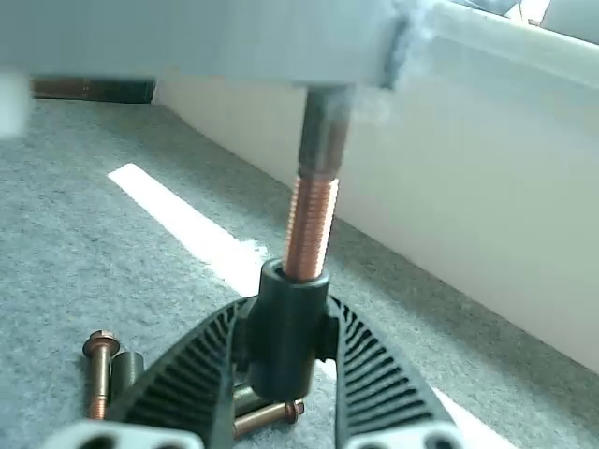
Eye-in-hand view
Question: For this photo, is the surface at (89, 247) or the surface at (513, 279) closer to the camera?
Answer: The closer one is the surface at (89, 247).

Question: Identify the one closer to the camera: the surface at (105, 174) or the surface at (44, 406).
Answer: The closer one is the surface at (44, 406).

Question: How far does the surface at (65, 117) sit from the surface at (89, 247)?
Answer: About 32.1 centimeters.

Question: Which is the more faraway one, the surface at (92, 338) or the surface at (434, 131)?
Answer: The surface at (434, 131) is farther.

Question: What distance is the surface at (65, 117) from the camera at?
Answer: It's about 58.0 centimeters away.

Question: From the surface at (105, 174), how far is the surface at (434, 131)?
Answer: About 36.9 centimeters.

